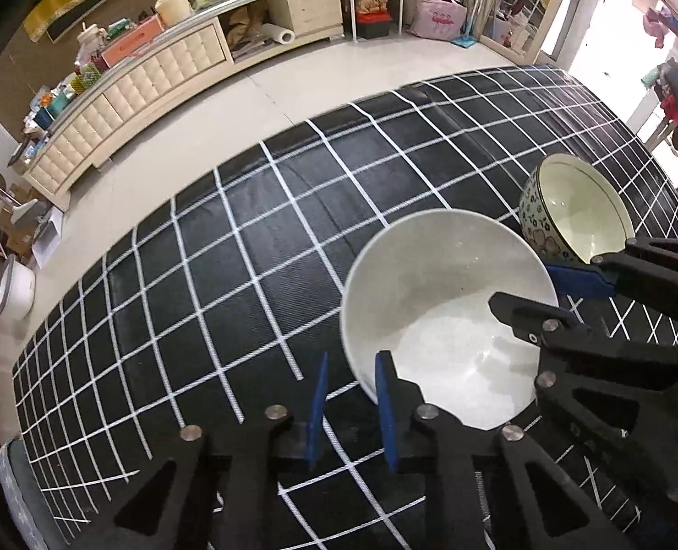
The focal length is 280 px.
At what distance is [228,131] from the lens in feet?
2.946

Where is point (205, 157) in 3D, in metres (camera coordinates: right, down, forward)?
(-0.481, -0.423, 0.862)

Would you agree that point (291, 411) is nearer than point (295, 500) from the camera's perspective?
Yes

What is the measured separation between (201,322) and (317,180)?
14.5cm

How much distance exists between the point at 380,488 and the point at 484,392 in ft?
0.299

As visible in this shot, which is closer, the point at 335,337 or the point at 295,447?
the point at 295,447

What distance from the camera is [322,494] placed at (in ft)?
0.465

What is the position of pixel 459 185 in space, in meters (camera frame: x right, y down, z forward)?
(0.099, -0.075, 0.210)

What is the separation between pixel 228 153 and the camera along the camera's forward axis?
854mm

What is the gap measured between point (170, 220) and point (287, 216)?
0.387 ft

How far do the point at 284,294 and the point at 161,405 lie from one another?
0.447 feet

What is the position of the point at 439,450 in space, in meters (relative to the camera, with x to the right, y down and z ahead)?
(0.025, 0.044, 0.058)

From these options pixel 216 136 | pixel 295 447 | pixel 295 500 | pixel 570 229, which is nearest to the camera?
pixel 295 447

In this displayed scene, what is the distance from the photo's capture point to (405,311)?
0.541ft

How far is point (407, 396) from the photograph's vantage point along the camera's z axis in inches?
3.34

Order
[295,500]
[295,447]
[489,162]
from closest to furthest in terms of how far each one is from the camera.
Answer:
[295,447], [295,500], [489,162]

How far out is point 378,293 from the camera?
14.7cm

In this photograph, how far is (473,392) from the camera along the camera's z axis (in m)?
0.134

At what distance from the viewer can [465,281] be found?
0.536 ft

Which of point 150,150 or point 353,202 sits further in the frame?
point 150,150

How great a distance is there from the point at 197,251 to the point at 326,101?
0.939 metres

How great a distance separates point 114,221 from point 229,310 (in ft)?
3.444

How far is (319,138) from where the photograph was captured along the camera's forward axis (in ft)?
0.785
